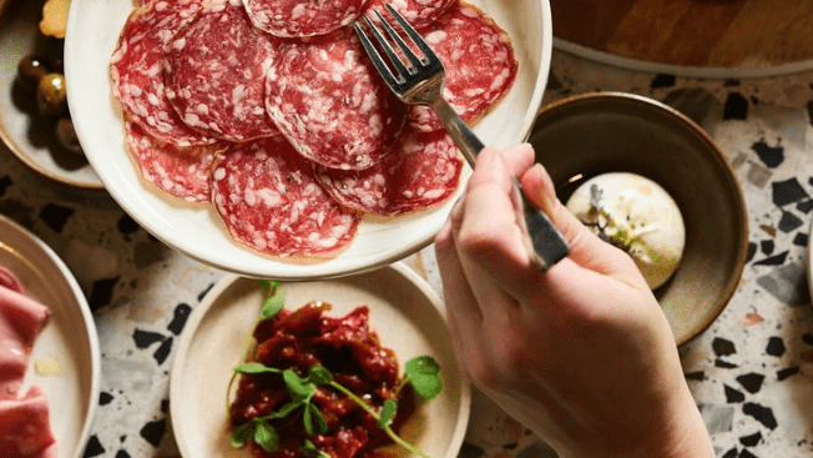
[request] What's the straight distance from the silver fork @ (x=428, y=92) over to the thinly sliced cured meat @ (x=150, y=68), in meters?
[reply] 0.139 m.
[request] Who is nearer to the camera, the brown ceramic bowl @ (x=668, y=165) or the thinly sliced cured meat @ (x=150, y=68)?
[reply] The thinly sliced cured meat.
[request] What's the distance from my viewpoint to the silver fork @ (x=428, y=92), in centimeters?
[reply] 60.2 cm.
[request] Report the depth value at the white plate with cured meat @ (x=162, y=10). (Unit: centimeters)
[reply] 63.5 cm.
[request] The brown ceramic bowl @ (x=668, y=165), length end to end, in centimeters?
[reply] 13.9 cm.
